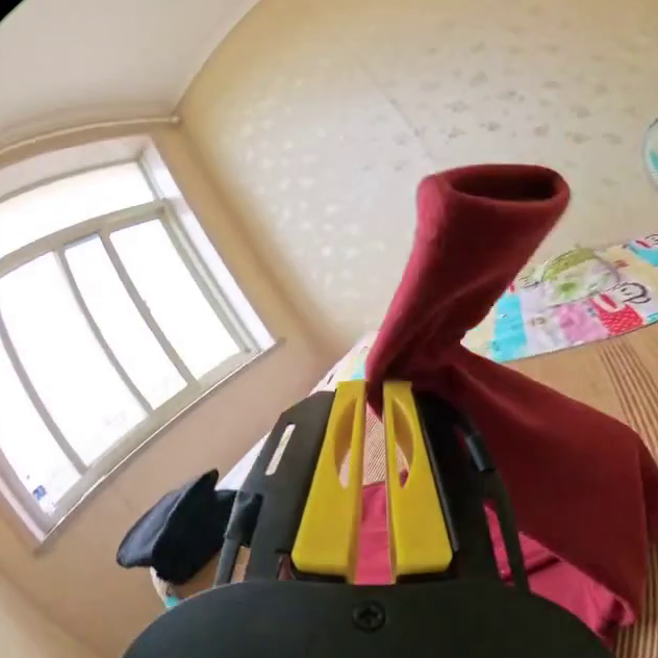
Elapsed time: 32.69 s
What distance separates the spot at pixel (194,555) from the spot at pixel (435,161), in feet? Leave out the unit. 6.0
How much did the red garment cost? The photo can't show what the garment cost, so I can't tell.
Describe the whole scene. A black gripper with yellow fingertips is close to a piece of red fabric, part of which stands up like a tube. Behind it are a striped tan surface, a colourful printed fabric and a dark cloth item. The room has a bright window on the left and pale patterned wallpaper.
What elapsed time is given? 32.69 s
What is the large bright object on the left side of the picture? It is a window with several panes and a pale frame.
